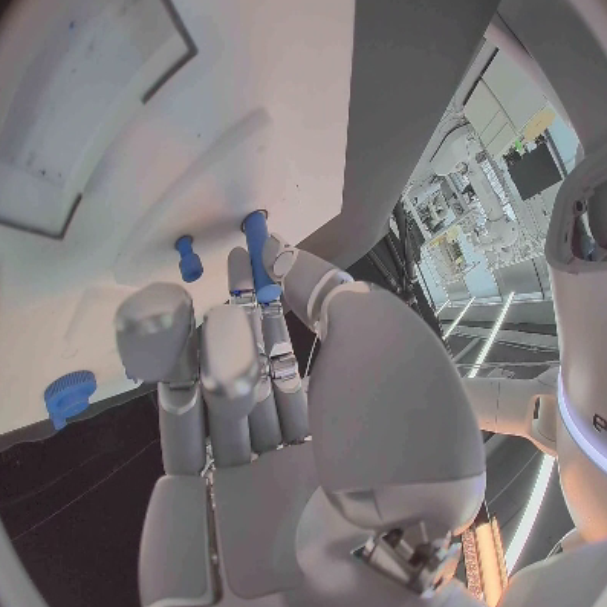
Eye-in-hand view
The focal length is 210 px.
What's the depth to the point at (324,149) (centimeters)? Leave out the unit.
13.4

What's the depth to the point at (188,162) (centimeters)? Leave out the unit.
7.9

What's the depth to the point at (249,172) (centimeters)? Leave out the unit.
11.2

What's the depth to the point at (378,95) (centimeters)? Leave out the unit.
10.8

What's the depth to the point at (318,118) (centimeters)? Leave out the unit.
10.6

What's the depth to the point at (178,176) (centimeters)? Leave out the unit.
8.0

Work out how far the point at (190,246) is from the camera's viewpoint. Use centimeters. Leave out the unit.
11.0

